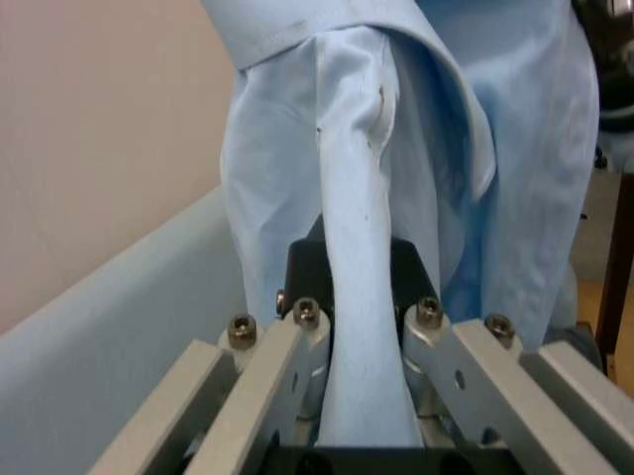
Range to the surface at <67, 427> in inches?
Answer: around 18.9 inches
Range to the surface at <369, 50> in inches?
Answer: around 5.2 inches
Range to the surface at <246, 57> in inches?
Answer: around 5.8 inches
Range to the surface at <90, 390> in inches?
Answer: around 19.8 inches
